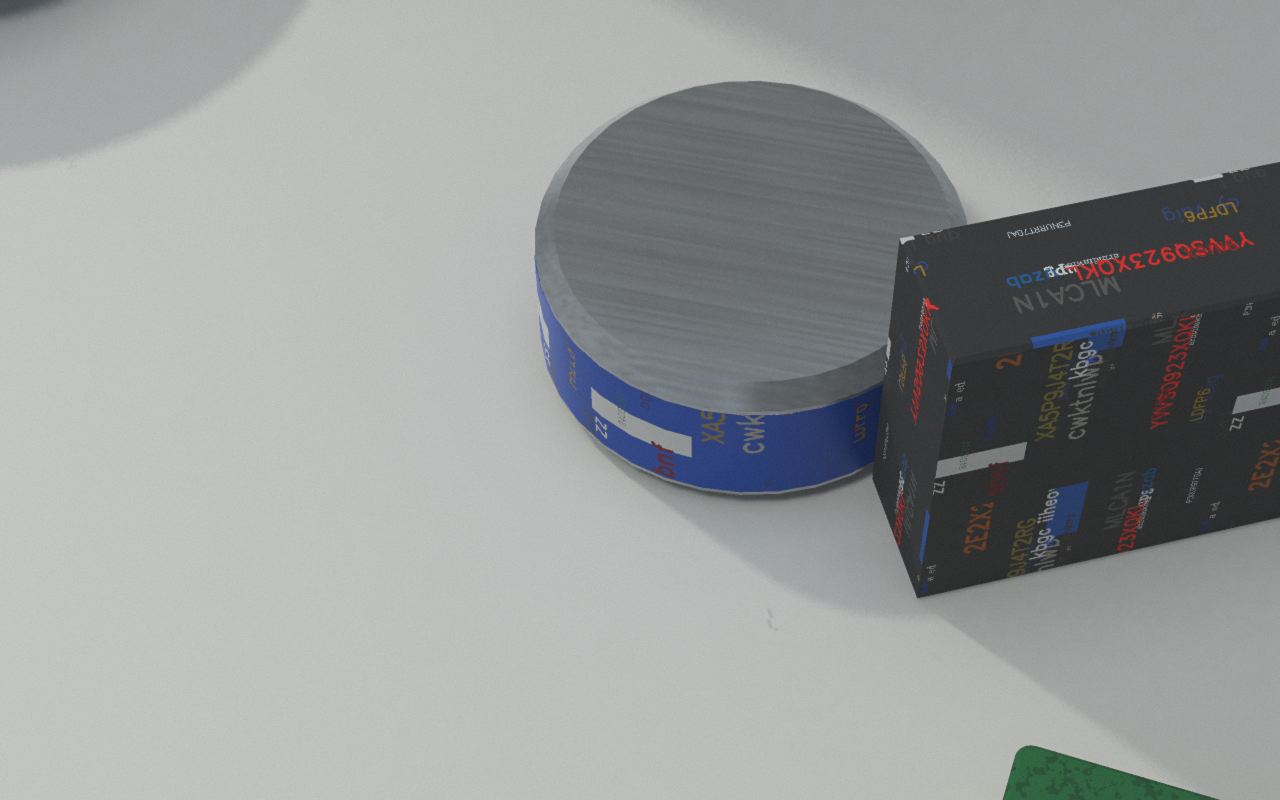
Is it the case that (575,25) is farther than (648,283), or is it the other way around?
(575,25)

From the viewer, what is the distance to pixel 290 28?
541 mm

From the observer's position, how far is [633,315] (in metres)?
0.45

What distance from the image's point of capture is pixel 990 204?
507 mm

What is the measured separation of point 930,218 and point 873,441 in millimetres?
45

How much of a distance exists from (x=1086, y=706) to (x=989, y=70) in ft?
0.53

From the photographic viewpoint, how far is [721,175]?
46.6 centimetres

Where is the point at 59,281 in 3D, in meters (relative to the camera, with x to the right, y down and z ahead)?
(-0.122, -0.025, 0.497)

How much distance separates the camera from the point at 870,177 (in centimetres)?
46.5

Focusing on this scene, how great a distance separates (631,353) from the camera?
0.44 meters

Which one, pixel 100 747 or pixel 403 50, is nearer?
pixel 100 747

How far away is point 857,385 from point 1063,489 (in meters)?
0.04

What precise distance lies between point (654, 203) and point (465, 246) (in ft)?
0.19

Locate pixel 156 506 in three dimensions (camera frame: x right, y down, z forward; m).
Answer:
(-0.095, 0.021, 0.463)

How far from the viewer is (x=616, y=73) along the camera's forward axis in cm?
53.1

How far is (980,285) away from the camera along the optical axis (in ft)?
1.30

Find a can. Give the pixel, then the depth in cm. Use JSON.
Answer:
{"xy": [732, 281], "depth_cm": 44.9}

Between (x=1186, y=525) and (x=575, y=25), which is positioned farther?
(x=575, y=25)
